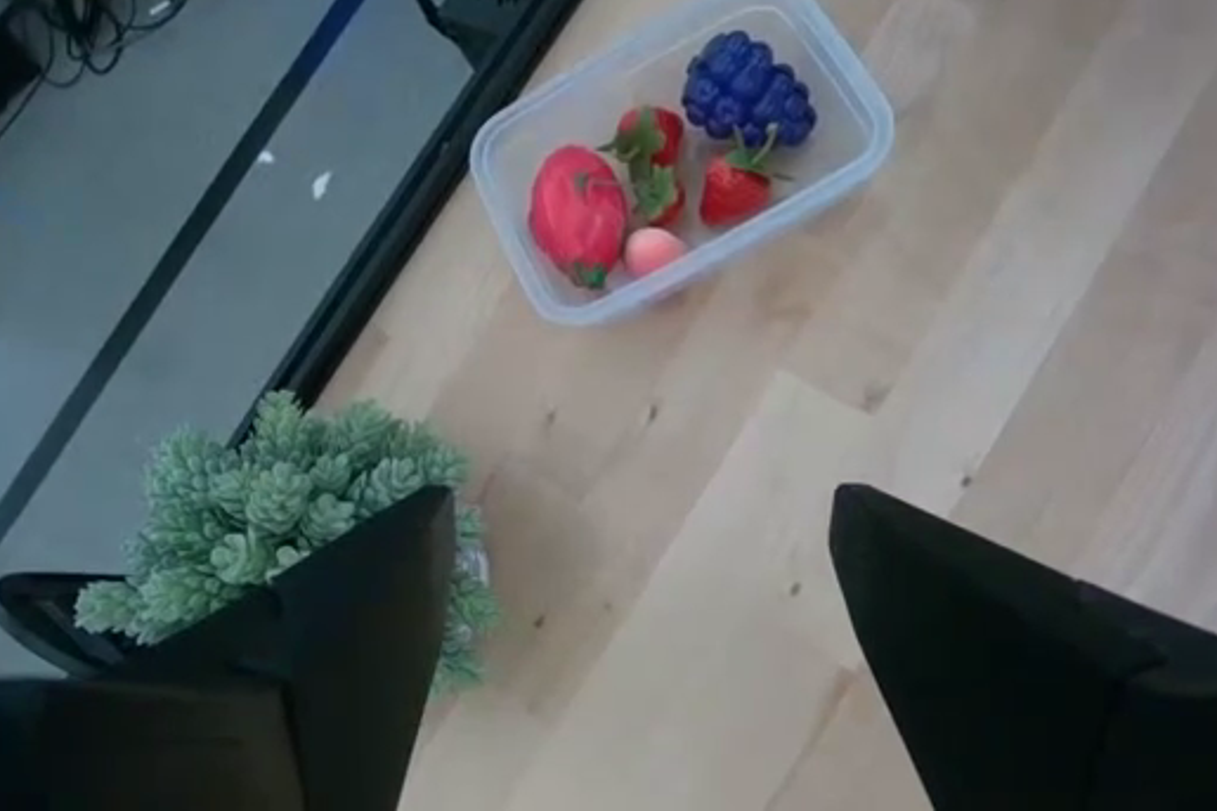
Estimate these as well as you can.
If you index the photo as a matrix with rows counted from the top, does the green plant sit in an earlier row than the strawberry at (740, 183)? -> no
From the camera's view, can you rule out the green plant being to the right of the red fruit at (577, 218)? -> yes
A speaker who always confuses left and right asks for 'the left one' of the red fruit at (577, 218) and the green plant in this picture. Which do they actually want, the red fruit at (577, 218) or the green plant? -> the red fruit
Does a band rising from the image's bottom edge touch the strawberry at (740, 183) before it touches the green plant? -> no
